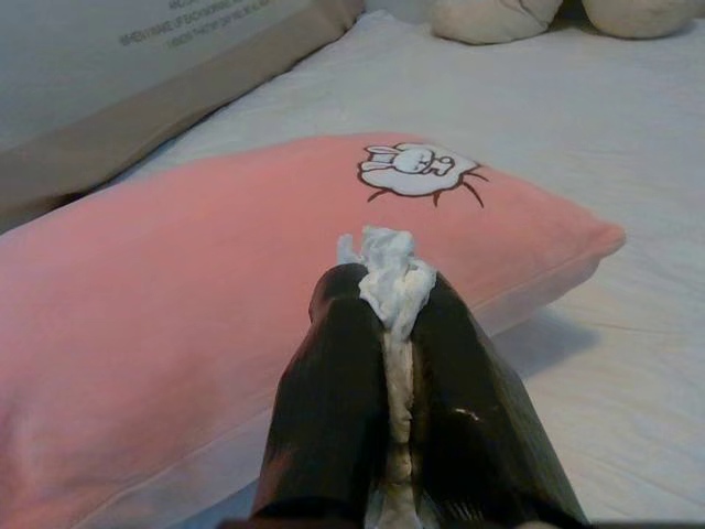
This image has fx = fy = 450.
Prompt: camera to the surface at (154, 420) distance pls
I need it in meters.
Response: Looks like 0.194 m.

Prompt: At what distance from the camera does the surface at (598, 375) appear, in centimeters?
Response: 30.4 cm, roughly.

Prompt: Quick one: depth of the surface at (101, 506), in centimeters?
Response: Somewhere near 18.8 cm.

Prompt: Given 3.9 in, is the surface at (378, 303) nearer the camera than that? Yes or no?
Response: Yes

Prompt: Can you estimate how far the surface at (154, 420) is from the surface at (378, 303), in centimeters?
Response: The distance is about 16.3 cm.

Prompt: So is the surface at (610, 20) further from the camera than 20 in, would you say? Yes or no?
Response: Yes

